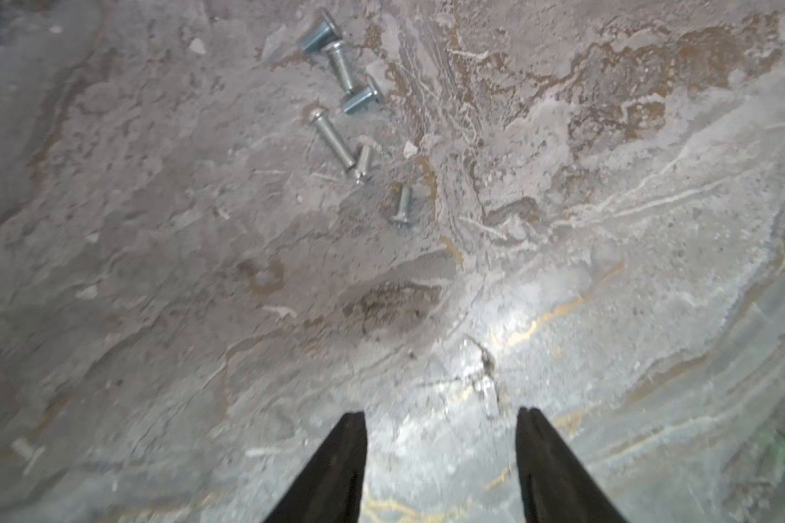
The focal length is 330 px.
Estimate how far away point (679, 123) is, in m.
0.149
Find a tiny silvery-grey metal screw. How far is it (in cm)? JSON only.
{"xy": [325, 33], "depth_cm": 12.1}
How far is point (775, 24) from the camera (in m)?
0.153
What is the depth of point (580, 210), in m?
0.145
